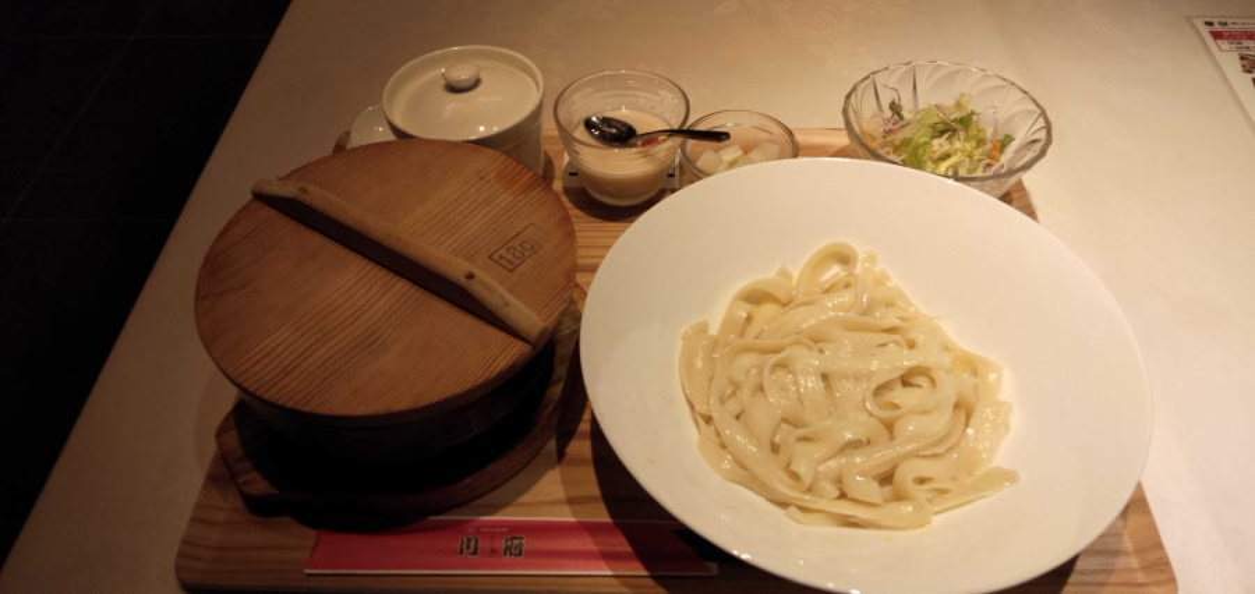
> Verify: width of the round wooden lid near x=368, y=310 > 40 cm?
no
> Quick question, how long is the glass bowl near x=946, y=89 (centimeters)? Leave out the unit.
13.6
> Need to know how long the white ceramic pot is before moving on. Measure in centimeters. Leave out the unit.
9.0
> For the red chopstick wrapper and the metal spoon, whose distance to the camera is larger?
metal spoon
